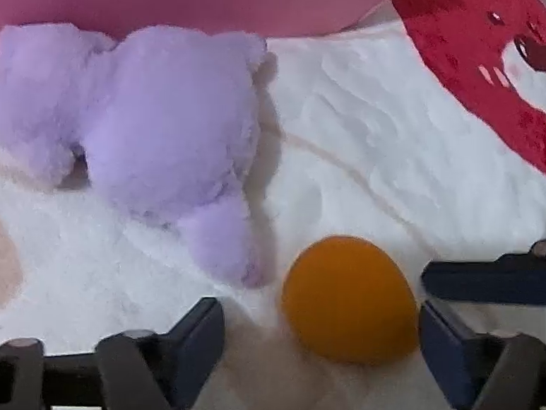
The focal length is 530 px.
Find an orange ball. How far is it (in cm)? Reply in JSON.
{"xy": [346, 297], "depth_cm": 16.4}
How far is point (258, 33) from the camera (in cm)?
23.8
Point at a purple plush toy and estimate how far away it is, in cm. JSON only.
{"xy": [157, 108], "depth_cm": 16.0}
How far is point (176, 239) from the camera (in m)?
0.176
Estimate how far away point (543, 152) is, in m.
0.279
